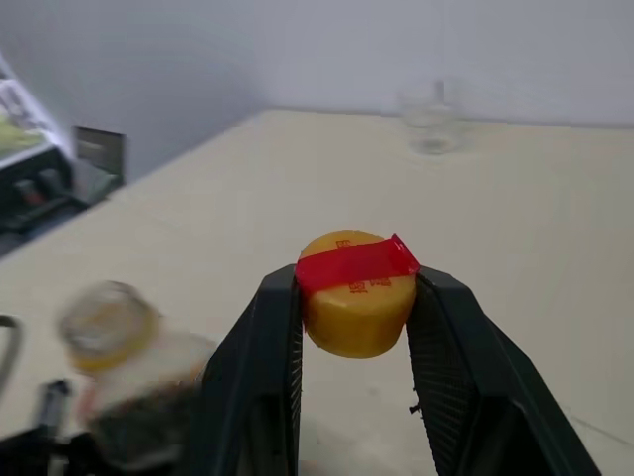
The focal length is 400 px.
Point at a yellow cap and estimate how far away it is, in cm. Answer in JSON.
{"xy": [358, 306], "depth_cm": 7.9}
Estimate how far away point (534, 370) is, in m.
0.064
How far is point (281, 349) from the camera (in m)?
0.064
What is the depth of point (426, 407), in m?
0.079
